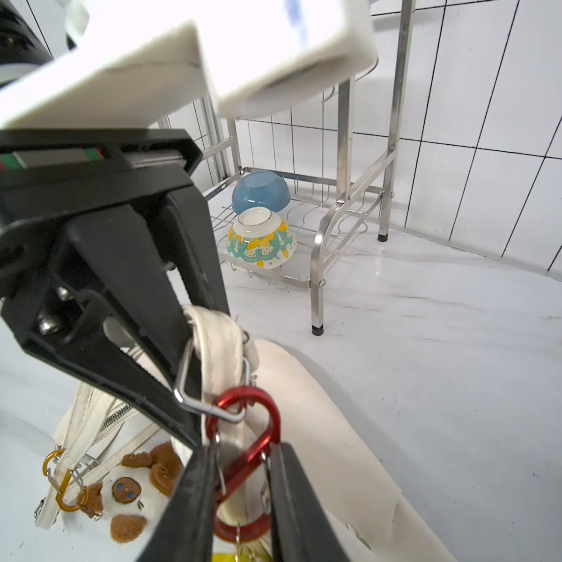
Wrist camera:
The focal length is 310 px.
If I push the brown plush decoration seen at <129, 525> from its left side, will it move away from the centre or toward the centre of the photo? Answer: toward the centre
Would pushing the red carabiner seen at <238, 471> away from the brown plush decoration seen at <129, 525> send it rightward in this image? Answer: yes
